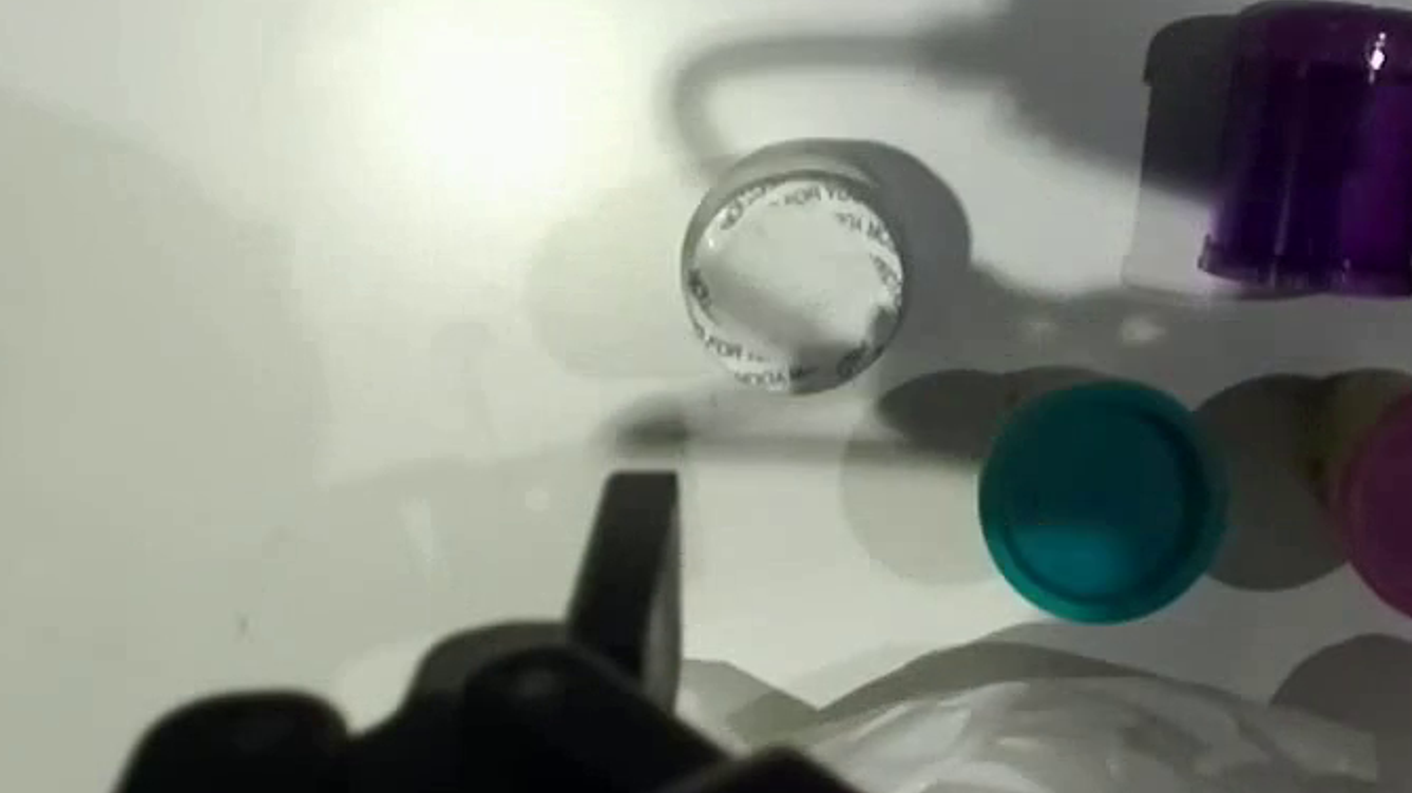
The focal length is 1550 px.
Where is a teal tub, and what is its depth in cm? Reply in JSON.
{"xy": [1102, 498], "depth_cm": 32.0}
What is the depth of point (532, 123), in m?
0.362
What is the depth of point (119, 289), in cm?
36.9
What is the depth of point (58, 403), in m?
0.373
